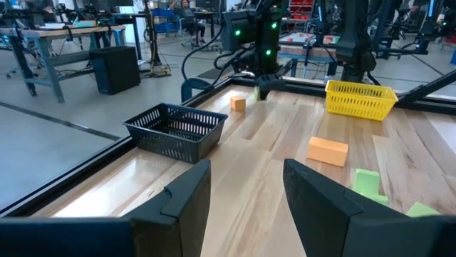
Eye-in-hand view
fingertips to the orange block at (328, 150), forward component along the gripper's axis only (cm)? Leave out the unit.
24.9
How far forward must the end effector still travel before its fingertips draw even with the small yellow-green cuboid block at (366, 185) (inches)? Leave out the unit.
6.8
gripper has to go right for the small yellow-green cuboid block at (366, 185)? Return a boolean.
true
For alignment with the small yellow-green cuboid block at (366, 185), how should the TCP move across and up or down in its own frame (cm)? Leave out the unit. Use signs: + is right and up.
(17.6, -12.2)
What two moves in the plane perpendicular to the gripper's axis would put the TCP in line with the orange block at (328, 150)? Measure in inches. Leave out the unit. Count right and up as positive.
(6.0, -4.2)
